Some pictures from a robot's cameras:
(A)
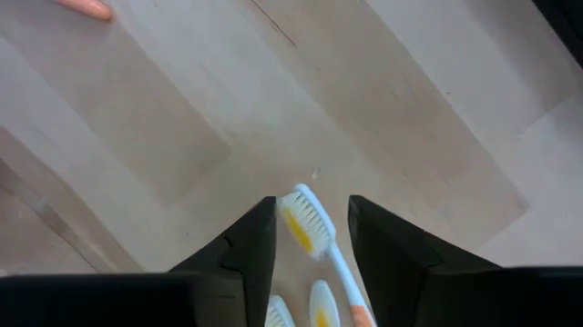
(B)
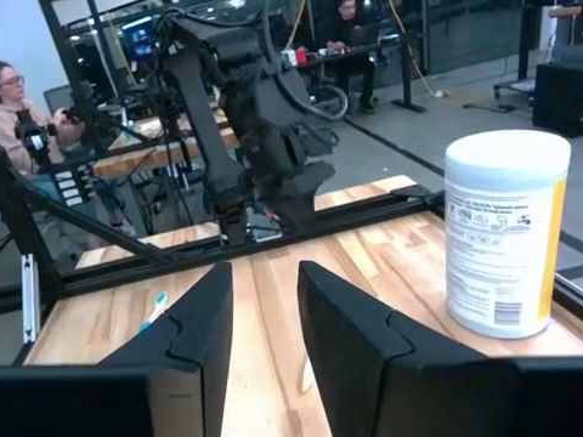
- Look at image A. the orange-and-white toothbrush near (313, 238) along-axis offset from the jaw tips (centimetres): 1.9
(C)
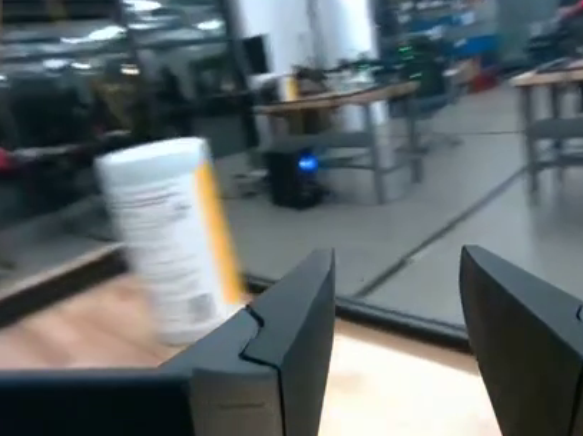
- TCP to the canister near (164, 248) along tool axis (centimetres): 32.4
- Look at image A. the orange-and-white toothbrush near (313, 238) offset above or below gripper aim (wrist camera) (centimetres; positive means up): -2.6
